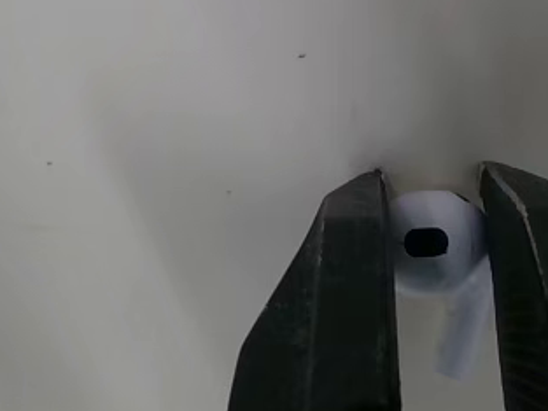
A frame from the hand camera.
distance to the spot at column 107, row 7 minus distance to the spot at column 375, row 231: 20 mm.
distance to the spot at column 165, row 289 minus distance to the spot at column 174, row 53: 21 mm.
the spot at column 212, row 203 depth estimate: 109 mm.
